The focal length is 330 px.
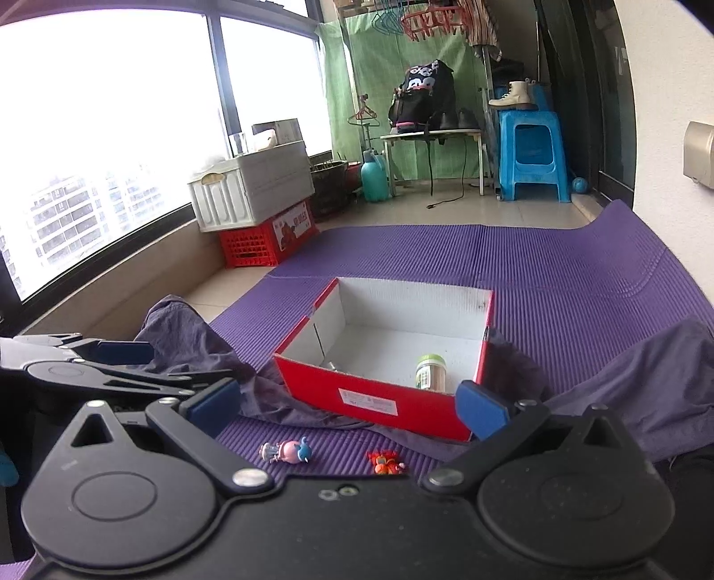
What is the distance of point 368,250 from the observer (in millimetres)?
1038

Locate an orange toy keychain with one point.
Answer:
[386,463]

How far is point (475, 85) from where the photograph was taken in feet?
4.388

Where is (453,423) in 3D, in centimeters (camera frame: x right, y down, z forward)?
(12.4, 14.5, 37.3)

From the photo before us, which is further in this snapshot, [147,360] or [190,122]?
[190,122]

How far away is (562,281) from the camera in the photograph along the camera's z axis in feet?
2.229

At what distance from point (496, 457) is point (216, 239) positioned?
1230 millimetres

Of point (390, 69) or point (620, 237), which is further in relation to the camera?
point (390, 69)

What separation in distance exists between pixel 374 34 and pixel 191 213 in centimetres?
144.2

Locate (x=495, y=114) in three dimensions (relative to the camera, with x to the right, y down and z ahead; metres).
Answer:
(0.688, -0.901, 1.296)

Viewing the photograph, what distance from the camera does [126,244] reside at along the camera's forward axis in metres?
0.866

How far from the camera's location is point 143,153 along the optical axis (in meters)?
0.904

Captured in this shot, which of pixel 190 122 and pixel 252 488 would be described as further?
pixel 190 122

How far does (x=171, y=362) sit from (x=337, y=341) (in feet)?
1.001

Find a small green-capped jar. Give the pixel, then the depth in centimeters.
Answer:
(431, 371), 45.3 centimeters

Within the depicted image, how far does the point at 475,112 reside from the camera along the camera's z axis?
4.521ft

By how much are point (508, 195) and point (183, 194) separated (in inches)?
53.99

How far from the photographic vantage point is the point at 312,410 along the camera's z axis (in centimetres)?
48.1

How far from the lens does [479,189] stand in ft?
4.756
